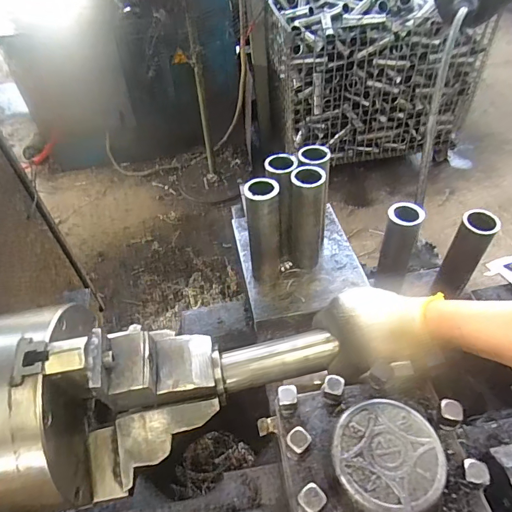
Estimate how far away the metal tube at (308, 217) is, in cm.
59.8
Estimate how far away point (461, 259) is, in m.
0.573
